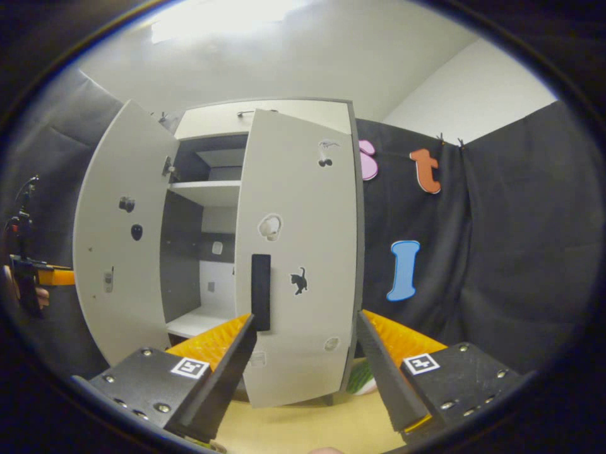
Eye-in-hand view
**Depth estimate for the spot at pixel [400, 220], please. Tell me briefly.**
Roughly 832 millimeters from the viewpoint.

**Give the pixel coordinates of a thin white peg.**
There isn't a thin white peg in this view.

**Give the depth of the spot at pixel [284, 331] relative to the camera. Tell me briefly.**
The spot at pixel [284, 331] sits about 360 millimeters away.

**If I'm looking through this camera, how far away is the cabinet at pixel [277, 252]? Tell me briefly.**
That's 368 millimeters.

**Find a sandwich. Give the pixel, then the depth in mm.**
I can't see the sandwich here.

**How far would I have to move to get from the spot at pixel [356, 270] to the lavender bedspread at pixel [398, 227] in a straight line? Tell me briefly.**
This image doesn't seem to have a lavender bedspread in it.

